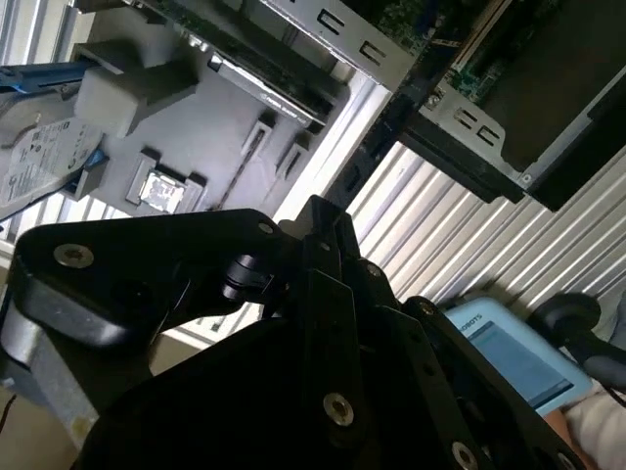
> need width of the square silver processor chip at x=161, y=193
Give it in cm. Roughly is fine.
3 centimetres.
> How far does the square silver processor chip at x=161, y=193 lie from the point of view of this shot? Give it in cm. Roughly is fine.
36 centimetres.
